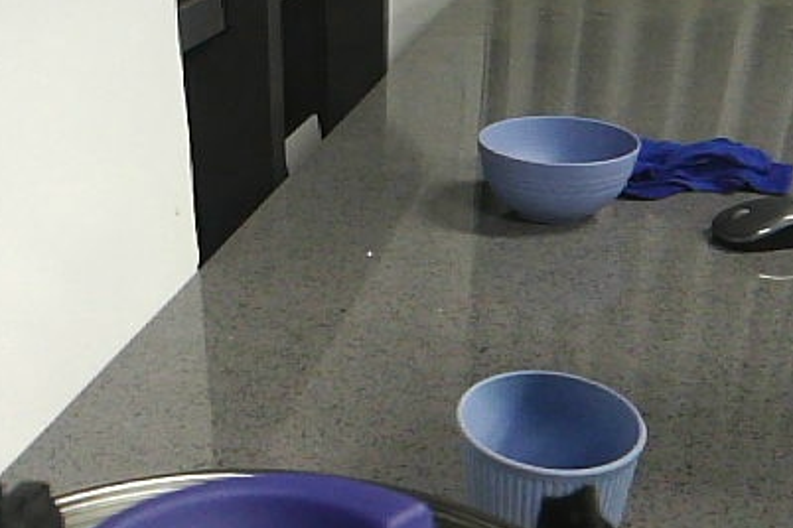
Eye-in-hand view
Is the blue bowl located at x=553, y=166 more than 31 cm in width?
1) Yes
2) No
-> 2) No
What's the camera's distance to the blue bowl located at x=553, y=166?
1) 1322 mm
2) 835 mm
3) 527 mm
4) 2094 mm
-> 2) 835 mm
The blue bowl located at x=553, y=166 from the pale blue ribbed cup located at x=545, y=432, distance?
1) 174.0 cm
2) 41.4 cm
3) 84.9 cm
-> 2) 41.4 cm
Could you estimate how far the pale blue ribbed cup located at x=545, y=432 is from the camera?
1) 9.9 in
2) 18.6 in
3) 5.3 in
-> 2) 18.6 in
